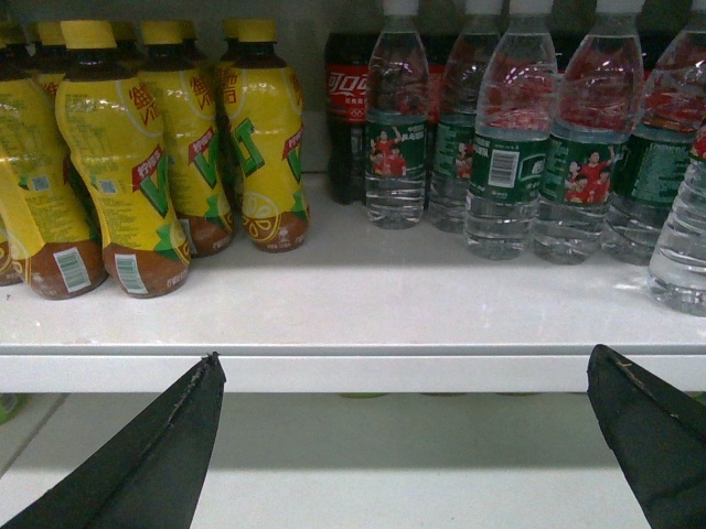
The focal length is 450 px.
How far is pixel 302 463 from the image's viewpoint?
52.5 centimetres

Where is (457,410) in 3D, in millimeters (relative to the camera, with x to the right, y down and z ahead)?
(125, 181, 592)

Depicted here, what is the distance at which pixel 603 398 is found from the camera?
9.5 cm

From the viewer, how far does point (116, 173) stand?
0.313 m

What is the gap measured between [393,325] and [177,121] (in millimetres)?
243

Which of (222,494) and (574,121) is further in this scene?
(222,494)

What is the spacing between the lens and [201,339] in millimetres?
327

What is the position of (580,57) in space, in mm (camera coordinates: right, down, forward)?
(171, -172, 346)

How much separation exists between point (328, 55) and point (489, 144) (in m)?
0.209

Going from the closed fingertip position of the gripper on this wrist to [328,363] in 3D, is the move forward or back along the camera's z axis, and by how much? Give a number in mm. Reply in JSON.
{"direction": "forward", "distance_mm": 219}

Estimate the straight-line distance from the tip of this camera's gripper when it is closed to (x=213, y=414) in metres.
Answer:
0.042

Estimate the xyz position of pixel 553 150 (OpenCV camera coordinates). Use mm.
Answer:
(163, -107, 378)

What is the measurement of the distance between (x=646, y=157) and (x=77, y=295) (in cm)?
49.5

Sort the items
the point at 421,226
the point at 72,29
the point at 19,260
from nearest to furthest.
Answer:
the point at 72,29 → the point at 19,260 → the point at 421,226

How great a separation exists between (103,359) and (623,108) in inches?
17.26

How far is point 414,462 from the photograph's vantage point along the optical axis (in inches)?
20.71

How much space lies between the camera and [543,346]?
12.72 inches

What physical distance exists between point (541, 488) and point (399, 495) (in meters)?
0.160

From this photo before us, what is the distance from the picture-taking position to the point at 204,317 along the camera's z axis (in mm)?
349

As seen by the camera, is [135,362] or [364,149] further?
[364,149]

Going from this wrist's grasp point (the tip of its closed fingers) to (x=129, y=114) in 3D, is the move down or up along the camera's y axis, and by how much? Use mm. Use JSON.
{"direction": "up", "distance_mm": 133}

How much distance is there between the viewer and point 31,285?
36.1 cm

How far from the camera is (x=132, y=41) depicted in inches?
14.06

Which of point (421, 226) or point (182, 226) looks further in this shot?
point (421, 226)

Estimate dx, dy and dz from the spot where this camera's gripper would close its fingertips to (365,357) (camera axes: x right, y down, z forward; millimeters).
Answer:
(-7, 37, 218)

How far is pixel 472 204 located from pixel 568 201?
82mm

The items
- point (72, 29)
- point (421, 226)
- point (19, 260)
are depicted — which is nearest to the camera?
point (72, 29)
